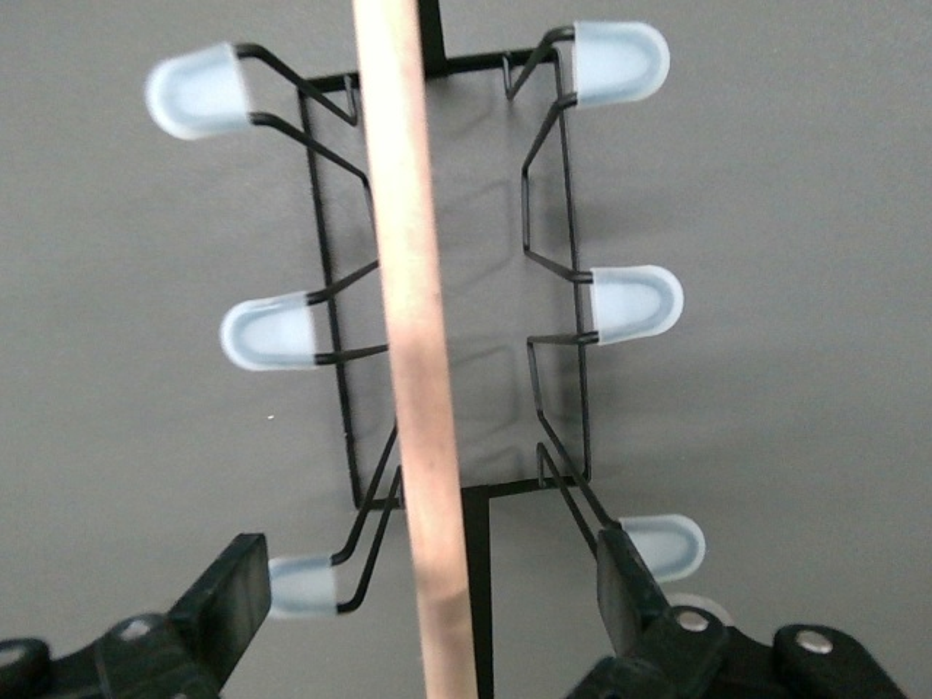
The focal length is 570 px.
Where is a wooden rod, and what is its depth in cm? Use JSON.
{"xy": [386, 22], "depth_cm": 11.7}
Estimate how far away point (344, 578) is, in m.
0.33
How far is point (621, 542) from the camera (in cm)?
13.9
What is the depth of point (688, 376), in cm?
31.0
